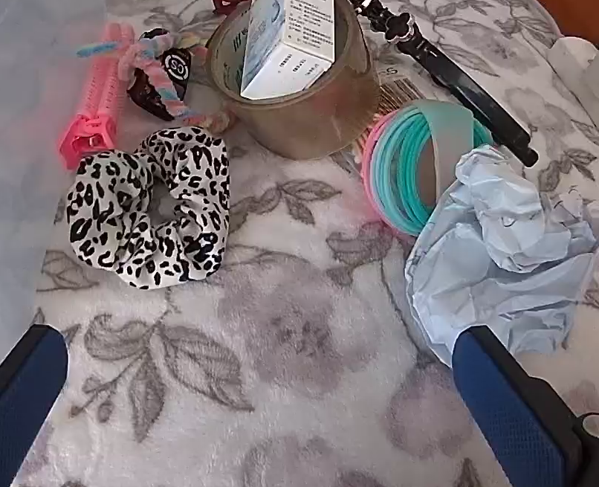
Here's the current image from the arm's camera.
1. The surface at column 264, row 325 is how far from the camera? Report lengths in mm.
207 millimetres.
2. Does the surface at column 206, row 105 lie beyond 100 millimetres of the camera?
Yes.
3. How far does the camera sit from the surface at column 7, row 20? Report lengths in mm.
136 millimetres.
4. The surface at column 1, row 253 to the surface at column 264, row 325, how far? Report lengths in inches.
4.8 inches.
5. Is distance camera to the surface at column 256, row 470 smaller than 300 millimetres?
Yes.
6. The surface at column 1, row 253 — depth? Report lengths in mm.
164 millimetres.
